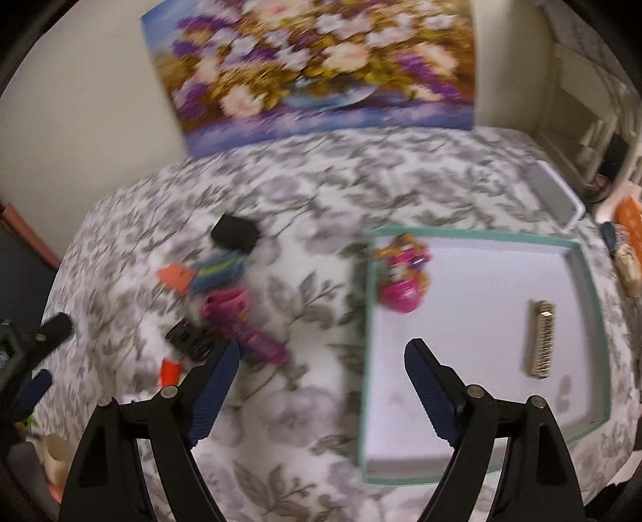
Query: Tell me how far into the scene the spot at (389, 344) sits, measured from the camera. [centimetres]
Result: 20.9
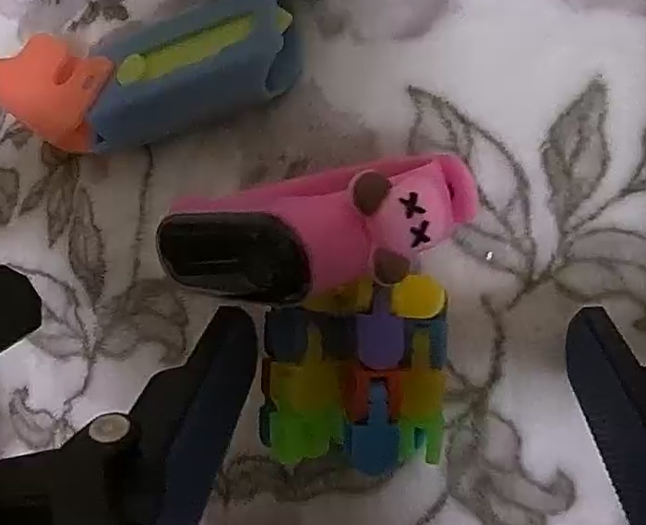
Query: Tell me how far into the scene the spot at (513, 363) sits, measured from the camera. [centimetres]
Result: 12.4
